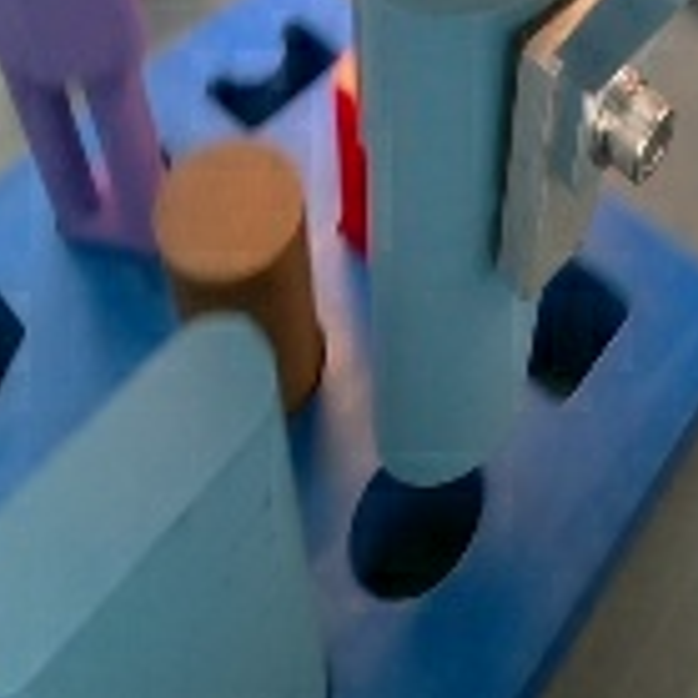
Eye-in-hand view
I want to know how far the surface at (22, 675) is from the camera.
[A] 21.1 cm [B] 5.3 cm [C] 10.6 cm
[C]
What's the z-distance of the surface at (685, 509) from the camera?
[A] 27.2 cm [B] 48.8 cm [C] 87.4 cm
[A]
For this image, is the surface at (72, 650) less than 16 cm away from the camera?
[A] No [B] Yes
[B]
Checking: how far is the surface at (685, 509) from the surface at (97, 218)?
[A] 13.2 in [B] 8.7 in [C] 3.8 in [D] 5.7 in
[B]
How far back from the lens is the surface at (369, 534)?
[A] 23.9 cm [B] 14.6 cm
[A]
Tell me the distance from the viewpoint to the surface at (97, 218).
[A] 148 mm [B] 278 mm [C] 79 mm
[B]
